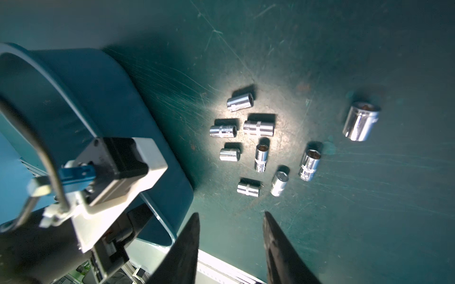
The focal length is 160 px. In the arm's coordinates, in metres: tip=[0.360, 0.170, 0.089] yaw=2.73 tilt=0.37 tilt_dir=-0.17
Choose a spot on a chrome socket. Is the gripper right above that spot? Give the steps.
Chrome socket: at (362, 118)
Where the gripper would land: (253, 155)
Gap right in the image ≈ 0.067 m
Gap up in the image ≈ 0.050 m
Image right, in the arm's axes = (cos(yaw), sin(yaw)) = (cos(2.73), sin(2.73)) = (-0.916, 0.400)
Image up, in the arm's axes = (-sin(yaw), cos(yaw)) = (-0.400, -0.916)
Move = gap right × image right + gap up × image up = 0.067 × (-0.916, 0.400) + 0.050 × (-0.400, -0.916) = (-0.081, -0.019) m
New position = tip + move = (0.360, 0.170) + (-0.081, -0.019) = (0.279, 0.151) m
Length of the move = √((-0.081)² + (-0.019)²) = 0.083 m
Lined up (within 0.02 m)? 0.083 ≥ 0.02, so no
